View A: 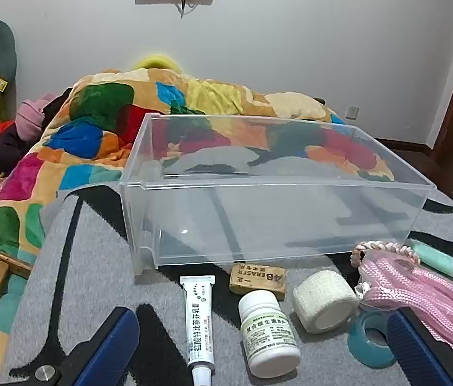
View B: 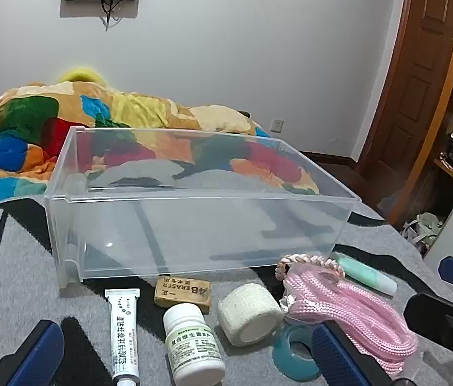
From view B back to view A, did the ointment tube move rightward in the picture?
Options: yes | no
yes

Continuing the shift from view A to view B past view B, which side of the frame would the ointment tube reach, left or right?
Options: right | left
left

